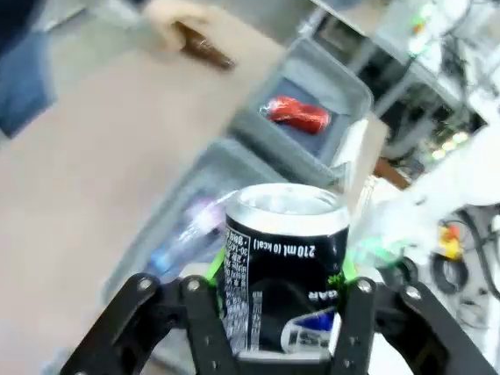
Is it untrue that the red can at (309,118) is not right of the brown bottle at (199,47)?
Yes

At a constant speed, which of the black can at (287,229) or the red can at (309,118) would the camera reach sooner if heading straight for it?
The black can

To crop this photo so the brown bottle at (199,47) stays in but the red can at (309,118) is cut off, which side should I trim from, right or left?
Right

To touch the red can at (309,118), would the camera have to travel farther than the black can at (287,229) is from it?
Yes

